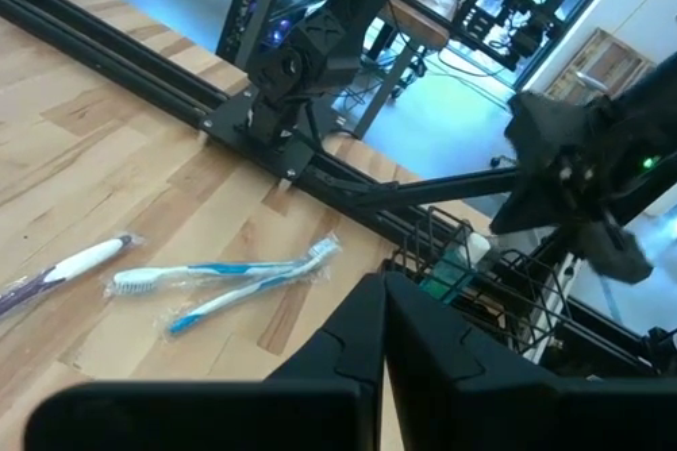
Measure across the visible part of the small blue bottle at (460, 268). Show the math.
Real size ≈ 3.2 cm
Endpoints: (443, 256), (471, 277)
Size in the image = √((471 − 443)² + (277 − 256)²) = 35 px
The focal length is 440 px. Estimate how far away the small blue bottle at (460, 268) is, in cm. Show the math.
Depth = focal length × real size / size in the image = 440 × 3.2 / 35 = 40.2 cm
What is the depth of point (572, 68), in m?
3.961
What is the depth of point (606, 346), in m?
0.549
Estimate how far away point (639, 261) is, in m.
0.305
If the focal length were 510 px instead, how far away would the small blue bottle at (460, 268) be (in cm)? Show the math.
Depth = focal length × real size / size in the image = 510 × 3.2 / 35 = 46.6 cm
